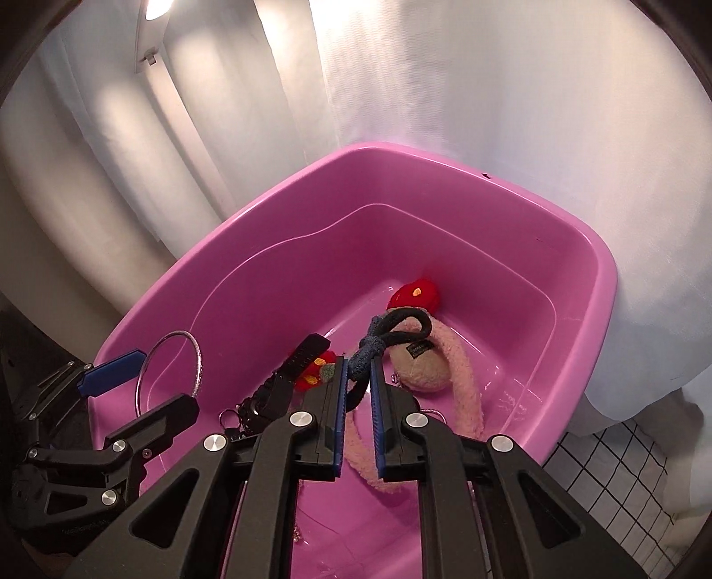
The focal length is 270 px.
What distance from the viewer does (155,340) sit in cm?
19.5

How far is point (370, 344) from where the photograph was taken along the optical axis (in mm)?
140

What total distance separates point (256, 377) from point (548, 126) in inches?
15.19

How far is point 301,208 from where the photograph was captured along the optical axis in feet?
0.764

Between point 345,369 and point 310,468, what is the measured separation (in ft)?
0.168

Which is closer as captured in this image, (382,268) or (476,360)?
(476,360)

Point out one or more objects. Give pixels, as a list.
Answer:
- dark hair tie (392, 332)

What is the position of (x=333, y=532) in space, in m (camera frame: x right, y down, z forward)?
(-0.024, 0.234, 0.207)

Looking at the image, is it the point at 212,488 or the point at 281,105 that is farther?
the point at 281,105

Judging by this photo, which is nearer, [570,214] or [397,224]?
[570,214]

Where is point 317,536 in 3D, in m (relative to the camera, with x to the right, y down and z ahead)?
(-0.041, 0.242, 0.206)

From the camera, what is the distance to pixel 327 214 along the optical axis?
0.255 metres

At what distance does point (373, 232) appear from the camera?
0.295 metres

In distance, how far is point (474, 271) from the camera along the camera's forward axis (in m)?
0.228

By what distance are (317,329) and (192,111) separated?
34.5 cm

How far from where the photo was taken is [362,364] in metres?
0.130

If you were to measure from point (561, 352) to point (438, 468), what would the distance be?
94mm

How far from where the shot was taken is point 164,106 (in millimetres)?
215
